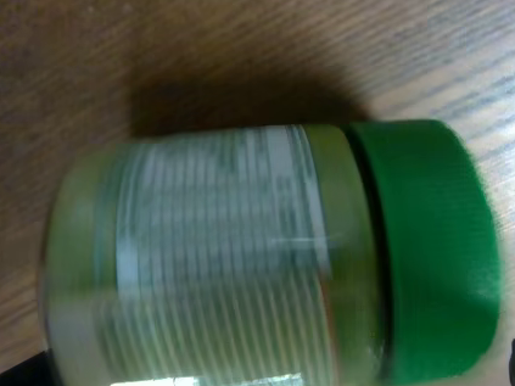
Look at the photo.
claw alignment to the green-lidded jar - 0.6 centimeters to the left, 3.0 centimeters up.
